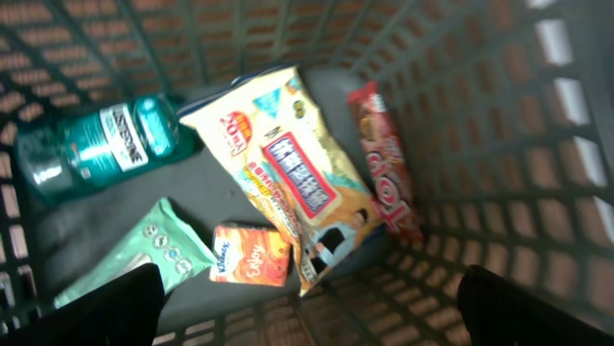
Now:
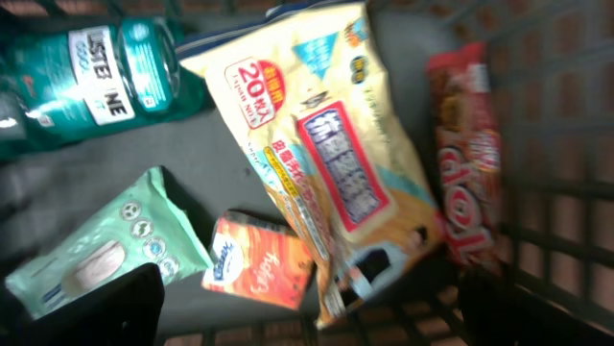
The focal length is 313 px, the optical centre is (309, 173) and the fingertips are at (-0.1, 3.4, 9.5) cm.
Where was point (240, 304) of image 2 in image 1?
[240, 290]
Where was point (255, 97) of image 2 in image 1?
[232, 135]
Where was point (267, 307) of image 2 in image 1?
[260, 288]
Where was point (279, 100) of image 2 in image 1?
[248, 135]
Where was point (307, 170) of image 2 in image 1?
[274, 178]
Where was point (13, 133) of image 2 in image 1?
[64, 184]
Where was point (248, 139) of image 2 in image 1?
[231, 163]
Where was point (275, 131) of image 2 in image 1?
[249, 156]
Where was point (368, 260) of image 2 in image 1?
[328, 237]
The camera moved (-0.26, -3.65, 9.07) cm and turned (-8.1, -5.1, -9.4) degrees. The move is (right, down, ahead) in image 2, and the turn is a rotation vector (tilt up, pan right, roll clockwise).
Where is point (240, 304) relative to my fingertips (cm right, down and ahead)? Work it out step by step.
Match in image 1: (240, 290)
Lens distortion: small
With the camera's turn undone = (240, 290) rotated by (8.1, 5.1, 9.4) degrees = (257, 231)
Shift in y = 231 - 304 = -73 px
Pixels from centre = 231 - 173 = 58 px
Depth = (focal length × move down - pixels from centre × move ahead) / shift = (313 × (-3.65) - 58 × 9.07) / (-73) = (-1142.45 - 526.06) / (-73) = -1668.51 / (-73) = 22.9 cm
Right of the camera = (x - centre x) × depth / focal length = (240 - 309) × 22.9 / 313 = -5.0 cm
Down from the camera = (y - centre y) × depth / focal length = (304 - 173) × 22.9 / 313 = 9.6 cm
From the fingertips = (right, down, depth) - fingertips = (-5.0, 9.6, 22.9) - (-0.1, 3.4, 9.5) = (-4.9, 6.2, 13.4) cm
Would closing now pinch that exact spot? no
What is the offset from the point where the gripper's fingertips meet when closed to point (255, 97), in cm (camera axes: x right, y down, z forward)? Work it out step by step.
Match in image 1: (232, 135)
Lens distortion: small
With the camera's turn undone = (232, 135) rotated by (8.1, 5.1, 9.4) degrees = (270, 80)
Shift in y = 80 - 97 = -17 px
Pixels from centre = 80 - 173 = -93 px
Depth = (focal length × move down - pixels from centre × move ahead) / shift = (313 × (-3.65) - (-93) × 9.07) / (-17) = (-1142.45 - (-843.51)) / (-17) = -298.94 / (-17) = 17.6 cm
Right of the camera = (x - centre x) × depth / focal length = (255 - 309) × 17.6 / 313 = -3.0 cm
Down from the camera = (y - centre y) × depth / focal length = (97 - 173) × 17.6 / 313 = -4.3 cm
From the fingertips = (right, down, depth) - fingertips = (-3.0, -4.3, 17.6) - (-0.1, 3.4, 9.5) = (-2.9, -7.7, 8.1) cm
Would closing now pinch that exact spot? no
